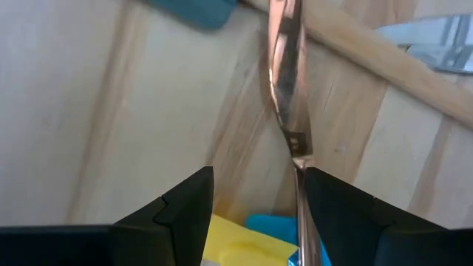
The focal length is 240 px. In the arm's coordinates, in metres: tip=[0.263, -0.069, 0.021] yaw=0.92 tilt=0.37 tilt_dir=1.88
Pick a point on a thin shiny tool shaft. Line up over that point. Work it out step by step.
Thin shiny tool shaft: at (287, 89)
Going straight down, the gripper lands at: (249, 168)
Error right in the image ≈ 0.018 m
Error up in the image ≈ 0.043 m
Image right, in the arm's axes = (cos(yaw), sin(yaw)) = (cos(0.92), sin(0.92)) = (0.606, 0.796)
Image up, in the arm's axes = (-sin(yaw), cos(yaw)) = (-0.796, 0.606)
Move = error right * image right + error up * image up = 0.018 * (0.606, 0.796) + 0.043 * (-0.796, 0.606) = (-0.023, 0.040) m
New position = tip + move = (0.263, -0.069) + (-0.023, 0.040) = (0.240, -0.029) m
Length of the move = sqrt((-0.023)^2 + 0.040^2) = 0.046 m
Lined up before moving (within 0.02 m)? 0.046 >= 0.02, so no
